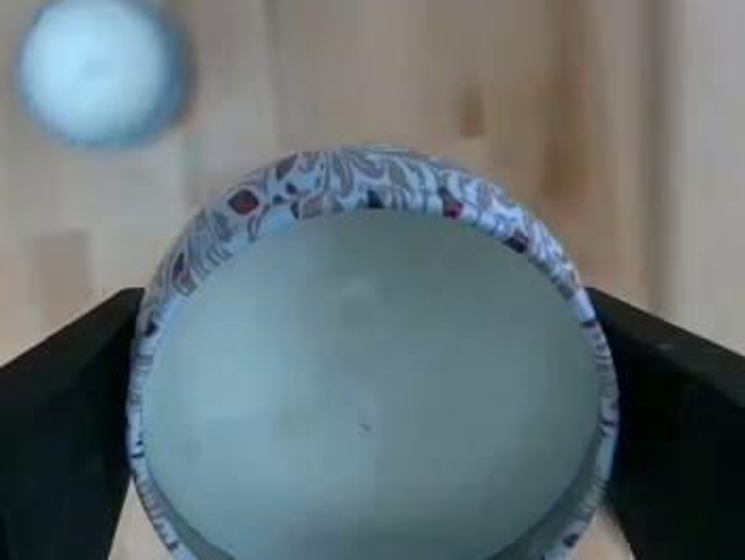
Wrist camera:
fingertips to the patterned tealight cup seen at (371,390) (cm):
2.1
